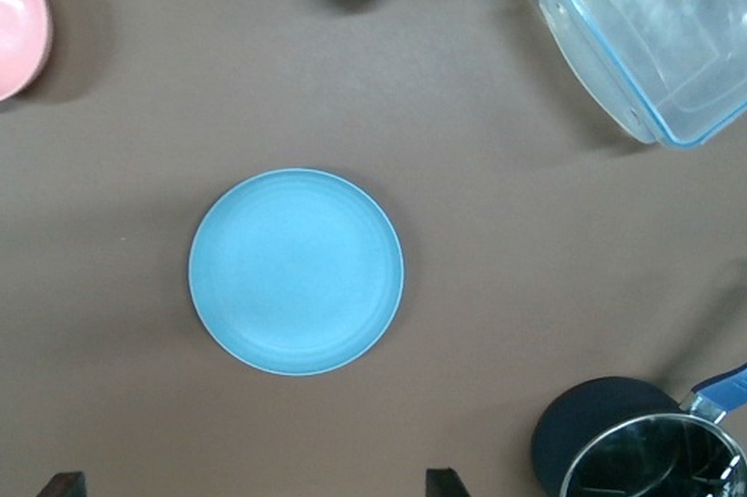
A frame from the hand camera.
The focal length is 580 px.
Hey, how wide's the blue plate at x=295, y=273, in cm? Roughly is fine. 20 cm
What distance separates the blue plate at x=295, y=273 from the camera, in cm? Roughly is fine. 56 cm
